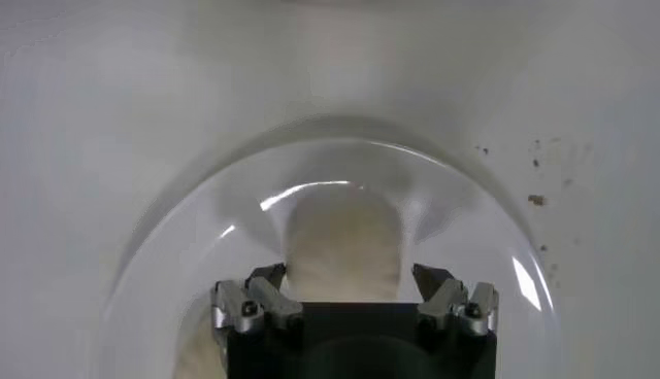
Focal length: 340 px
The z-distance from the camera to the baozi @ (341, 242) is 248 mm.
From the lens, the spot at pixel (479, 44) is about 272 mm away.
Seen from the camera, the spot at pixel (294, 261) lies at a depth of 244 mm.
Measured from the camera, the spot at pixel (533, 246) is 271 mm away.
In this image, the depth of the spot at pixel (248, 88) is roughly 251 mm.
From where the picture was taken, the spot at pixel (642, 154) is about 284 mm away.
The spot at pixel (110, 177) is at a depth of 238 mm.
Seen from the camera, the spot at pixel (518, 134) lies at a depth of 272 mm.
